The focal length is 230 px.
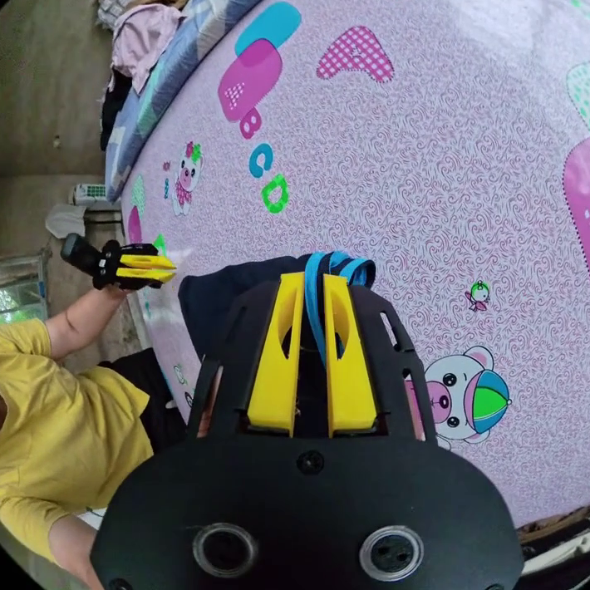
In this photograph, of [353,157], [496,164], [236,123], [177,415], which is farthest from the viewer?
[177,415]

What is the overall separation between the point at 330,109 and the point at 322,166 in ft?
0.319

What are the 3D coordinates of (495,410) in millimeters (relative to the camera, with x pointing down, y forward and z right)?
(166, 227, 274)

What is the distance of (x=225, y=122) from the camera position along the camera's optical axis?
0.426 meters

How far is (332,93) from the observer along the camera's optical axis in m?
0.277

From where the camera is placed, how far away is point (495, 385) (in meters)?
0.225

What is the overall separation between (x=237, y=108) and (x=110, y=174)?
2.988 feet

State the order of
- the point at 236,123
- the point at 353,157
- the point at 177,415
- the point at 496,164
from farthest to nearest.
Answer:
1. the point at 177,415
2. the point at 236,123
3. the point at 353,157
4. the point at 496,164

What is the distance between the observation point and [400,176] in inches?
9.99

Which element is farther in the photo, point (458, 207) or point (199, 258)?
point (199, 258)

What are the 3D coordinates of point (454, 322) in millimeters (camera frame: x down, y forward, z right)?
(36, 250, 198)

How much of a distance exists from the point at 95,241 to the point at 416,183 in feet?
17.332

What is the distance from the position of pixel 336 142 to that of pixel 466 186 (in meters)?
0.191

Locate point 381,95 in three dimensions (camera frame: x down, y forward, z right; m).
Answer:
(-0.275, 0.237, 0.118)

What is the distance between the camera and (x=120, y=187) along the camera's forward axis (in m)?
0.880

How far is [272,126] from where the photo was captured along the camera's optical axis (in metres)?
0.356

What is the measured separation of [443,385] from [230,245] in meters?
0.454

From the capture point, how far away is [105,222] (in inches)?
150.98

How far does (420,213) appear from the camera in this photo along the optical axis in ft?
0.822

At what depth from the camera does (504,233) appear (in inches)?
7.67

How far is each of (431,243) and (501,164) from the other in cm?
13.5

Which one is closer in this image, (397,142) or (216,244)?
(397,142)

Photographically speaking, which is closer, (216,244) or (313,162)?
(313,162)
